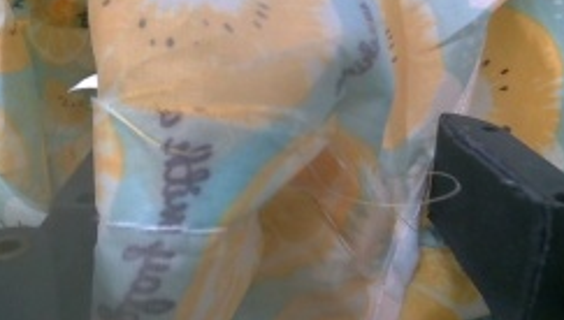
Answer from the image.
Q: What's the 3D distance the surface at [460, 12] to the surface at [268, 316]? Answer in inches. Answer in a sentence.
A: The 3D distance between the surface at [460, 12] and the surface at [268, 316] comes to 2.9 inches.
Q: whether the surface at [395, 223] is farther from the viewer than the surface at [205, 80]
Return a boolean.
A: True
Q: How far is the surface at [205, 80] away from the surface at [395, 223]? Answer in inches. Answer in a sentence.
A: Taking depth into account, the surface at [205, 80] and the surface at [395, 223] are 1.9 inches apart.
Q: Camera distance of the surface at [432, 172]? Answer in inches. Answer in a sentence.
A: From the lens, the surface at [432, 172] is about 4.0 inches away.
